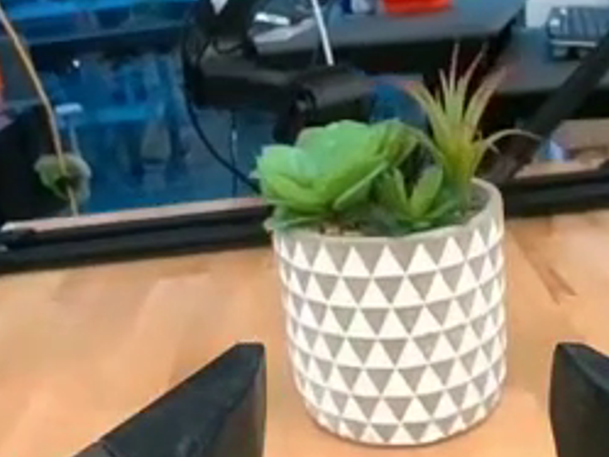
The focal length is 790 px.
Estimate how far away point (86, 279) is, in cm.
78.2
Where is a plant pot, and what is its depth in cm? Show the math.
Pixel: (392, 299)
Endpoints: (289, 337), (505, 307)
Size in the image = √((505 − 289)² + (337 − 307)²) = 218 px
Real size ≈ 12.6 cm
Distance = focal length × real size / size in the image = 790 × 12.6 / 218 = 45.7 cm
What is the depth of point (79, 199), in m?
3.33
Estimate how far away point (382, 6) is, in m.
1.39
